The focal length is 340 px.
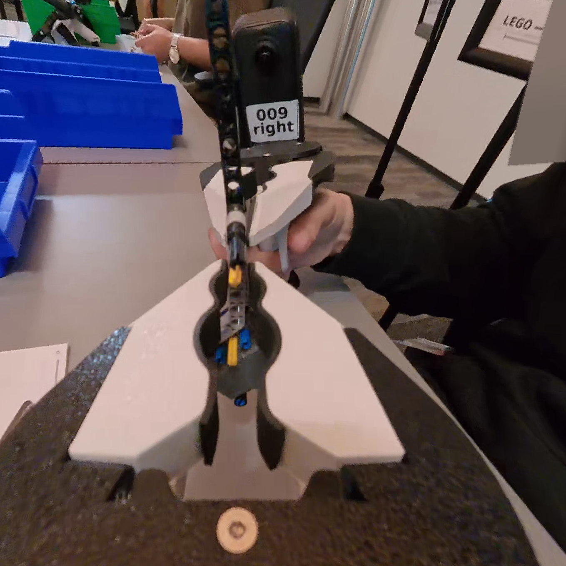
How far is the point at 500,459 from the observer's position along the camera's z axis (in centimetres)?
30.2

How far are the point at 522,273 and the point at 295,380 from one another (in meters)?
0.367

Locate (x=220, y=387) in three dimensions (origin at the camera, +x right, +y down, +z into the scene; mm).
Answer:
(-29, 47, 145)

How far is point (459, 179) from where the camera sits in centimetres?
283.7

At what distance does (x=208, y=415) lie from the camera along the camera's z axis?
68 mm

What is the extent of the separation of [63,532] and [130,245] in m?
0.350

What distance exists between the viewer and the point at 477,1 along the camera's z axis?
2542 millimetres

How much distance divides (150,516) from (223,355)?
0.307 feet

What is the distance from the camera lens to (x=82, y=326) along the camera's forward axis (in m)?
0.263

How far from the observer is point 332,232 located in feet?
0.929

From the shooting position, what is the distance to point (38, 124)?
0.475m

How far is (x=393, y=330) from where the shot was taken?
1.477 meters

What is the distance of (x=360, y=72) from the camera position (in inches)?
141.39

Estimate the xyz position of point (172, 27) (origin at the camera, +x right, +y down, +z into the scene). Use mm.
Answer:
(-415, -929, 1232)

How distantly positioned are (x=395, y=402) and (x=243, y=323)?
75 millimetres

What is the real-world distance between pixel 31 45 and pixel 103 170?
31.9cm

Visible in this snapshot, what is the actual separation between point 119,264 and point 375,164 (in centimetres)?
295.2

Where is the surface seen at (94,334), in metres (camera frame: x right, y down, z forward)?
(-0.159, 0.044, 0.260)
